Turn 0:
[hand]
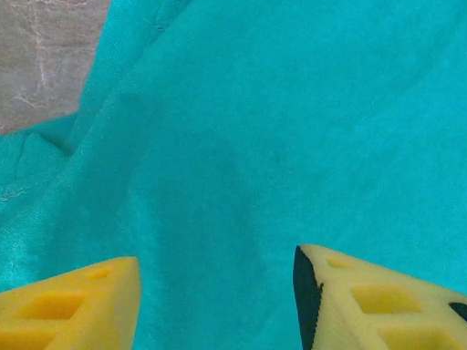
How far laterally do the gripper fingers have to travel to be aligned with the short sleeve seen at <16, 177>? left 7.0 cm
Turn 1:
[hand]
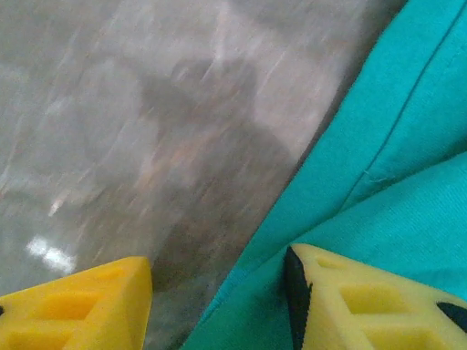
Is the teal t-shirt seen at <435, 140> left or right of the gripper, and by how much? right 5.7 cm
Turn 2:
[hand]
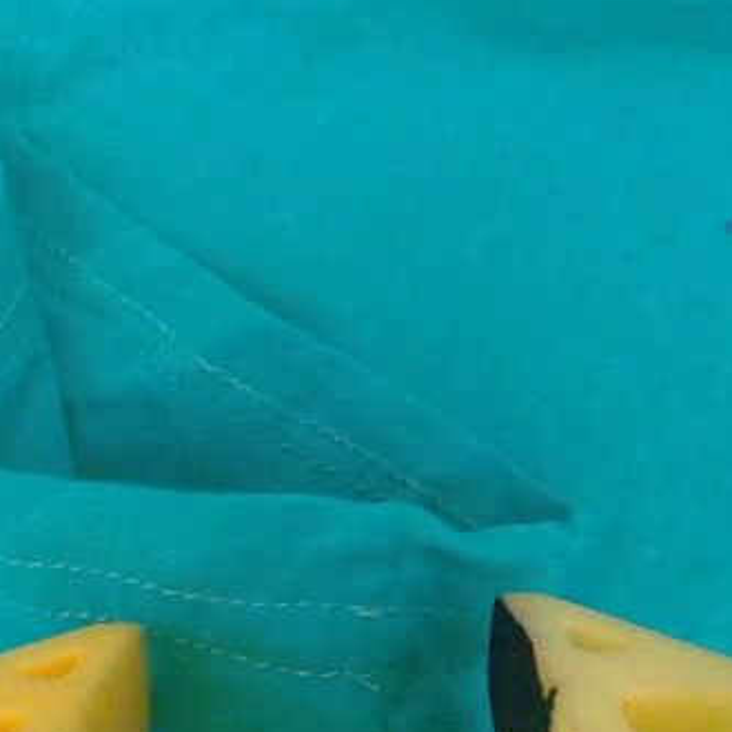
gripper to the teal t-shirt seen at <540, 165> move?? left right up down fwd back right 3.3 cm, up 3.6 cm, forward 6.1 cm
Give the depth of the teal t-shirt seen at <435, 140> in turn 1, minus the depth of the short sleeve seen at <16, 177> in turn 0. -3.3 cm
